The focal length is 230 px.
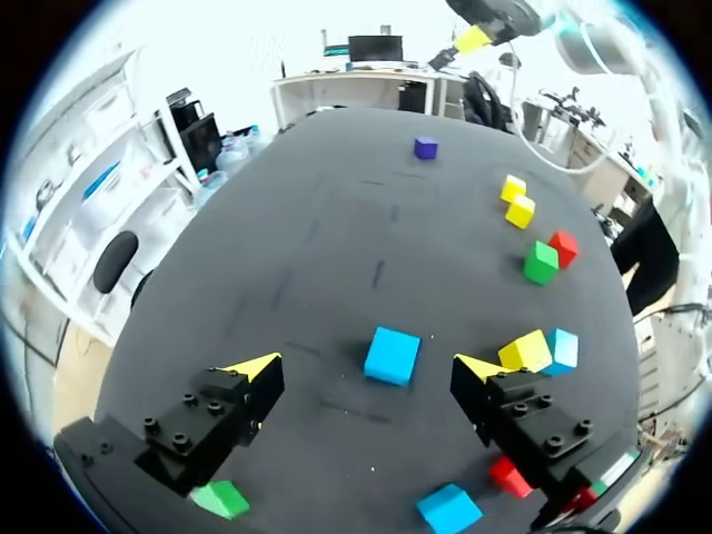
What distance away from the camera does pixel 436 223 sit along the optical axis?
0.258 meters

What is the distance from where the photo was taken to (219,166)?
128.1 centimetres

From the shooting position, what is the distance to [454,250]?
234 mm

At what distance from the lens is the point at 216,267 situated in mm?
228

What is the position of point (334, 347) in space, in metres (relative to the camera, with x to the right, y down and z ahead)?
(-0.026, 0.060, 0.178)

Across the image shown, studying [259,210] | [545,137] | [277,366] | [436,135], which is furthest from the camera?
[545,137]

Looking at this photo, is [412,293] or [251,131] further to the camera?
[251,131]

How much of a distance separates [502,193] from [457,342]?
0.236 metres

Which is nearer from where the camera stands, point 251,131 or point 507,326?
point 507,326

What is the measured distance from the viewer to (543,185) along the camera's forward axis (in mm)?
325

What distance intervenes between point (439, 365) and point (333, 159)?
33.9cm

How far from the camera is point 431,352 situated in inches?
6.85

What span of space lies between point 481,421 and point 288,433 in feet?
0.457

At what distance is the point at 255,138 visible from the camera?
53.92 inches

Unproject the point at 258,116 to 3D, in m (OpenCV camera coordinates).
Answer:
(-1.154, -1.668, 1.901)

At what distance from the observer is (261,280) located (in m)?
0.217

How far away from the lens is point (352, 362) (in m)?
0.171

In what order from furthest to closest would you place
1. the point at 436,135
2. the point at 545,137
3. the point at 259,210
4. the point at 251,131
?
the point at 545,137 → the point at 251,131 → the point at 436,135 → the point at 259,210

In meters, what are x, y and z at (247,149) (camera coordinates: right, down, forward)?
(-0.845, -0.870, 1.342)

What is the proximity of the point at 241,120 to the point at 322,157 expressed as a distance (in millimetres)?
2236

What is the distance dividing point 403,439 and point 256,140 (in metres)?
1.825

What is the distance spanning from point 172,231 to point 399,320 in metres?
1.549

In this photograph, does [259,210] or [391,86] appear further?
[391,86]
